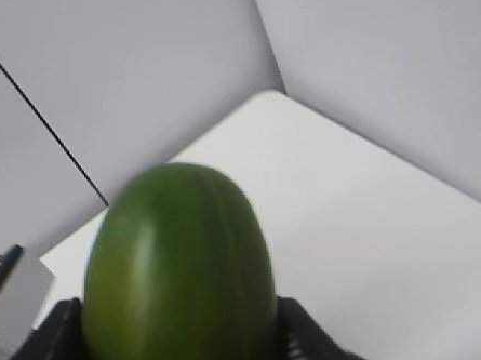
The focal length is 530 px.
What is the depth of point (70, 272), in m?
0.71
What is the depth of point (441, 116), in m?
0.52
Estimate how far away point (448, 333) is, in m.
0.45
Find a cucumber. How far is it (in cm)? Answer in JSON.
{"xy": [179, 310], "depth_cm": 9.3}
